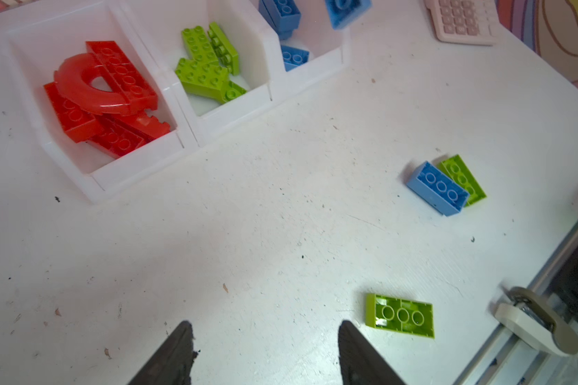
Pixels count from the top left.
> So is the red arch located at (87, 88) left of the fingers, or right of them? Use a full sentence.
To bring the tool in line with the red arch located at (87, 88), nudge it left.
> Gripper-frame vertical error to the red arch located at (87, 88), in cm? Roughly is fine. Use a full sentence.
The TCP, moving up or down in gripper coordinates to center on the red arch located at (87, 88), needs to go 8 cm up.
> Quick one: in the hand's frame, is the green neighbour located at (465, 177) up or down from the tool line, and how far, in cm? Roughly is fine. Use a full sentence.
The up/down offset of the green neighbour located at (465, 177) from the tool axis, in gripper coordinates, is 2 cm down.
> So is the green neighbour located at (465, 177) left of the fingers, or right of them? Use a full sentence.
To bring the tool in line with the green neighbour located at (465, 177), nudge it right.
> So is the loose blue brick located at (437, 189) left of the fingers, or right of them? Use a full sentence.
To bring the tool in line with the loose blue brick located at (437, 189), nudge it right.
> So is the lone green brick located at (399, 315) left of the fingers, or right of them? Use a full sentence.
To bring the tool in line with the lone green brick located at (399, 315), nudge it right.
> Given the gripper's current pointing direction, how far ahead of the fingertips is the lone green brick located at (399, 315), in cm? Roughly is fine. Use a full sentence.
Moving straight along its axis, the tool tip reaches the level of the lone green brick located at (399, 315) after 11 cm.
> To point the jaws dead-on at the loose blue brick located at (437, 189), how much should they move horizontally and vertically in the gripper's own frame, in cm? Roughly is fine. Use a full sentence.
Aligning the claw with the loose blue brick located at (437, 189) in the gripper frame takes 22 cm to the right and 3 cm down.
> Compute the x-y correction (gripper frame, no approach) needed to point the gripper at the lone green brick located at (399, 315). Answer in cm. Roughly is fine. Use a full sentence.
In the end effector's frame, pointing the fingers straight at the lone green brick located at (399, 315) calls for a shift of 14 cm to the right and 12 cm down.
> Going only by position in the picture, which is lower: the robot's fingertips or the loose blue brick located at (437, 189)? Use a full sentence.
The robot's fingertips are lower in the picture.
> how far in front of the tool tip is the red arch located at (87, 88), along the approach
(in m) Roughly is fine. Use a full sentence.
In the pointing direction, the distance still to close between the jaws and the red arch located at (87, 88) is 0.21 m.
